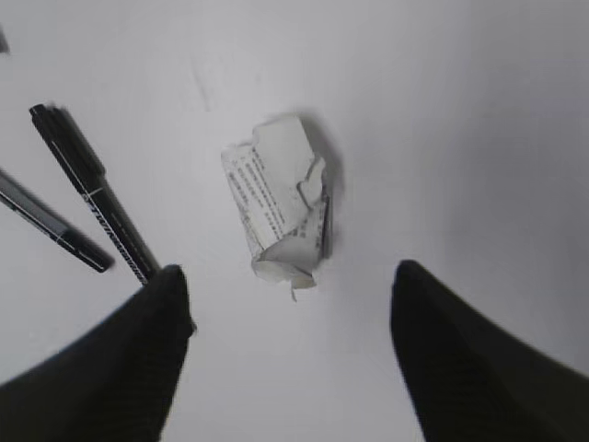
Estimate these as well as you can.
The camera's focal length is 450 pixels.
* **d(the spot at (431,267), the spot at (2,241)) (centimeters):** 22.5
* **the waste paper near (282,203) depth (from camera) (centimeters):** 22.1
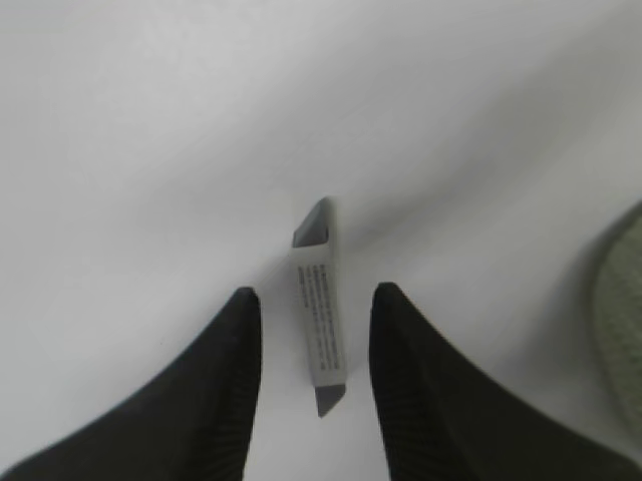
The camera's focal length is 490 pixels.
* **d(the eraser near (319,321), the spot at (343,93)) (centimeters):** 6.1
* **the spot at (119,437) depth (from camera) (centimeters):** 6.4
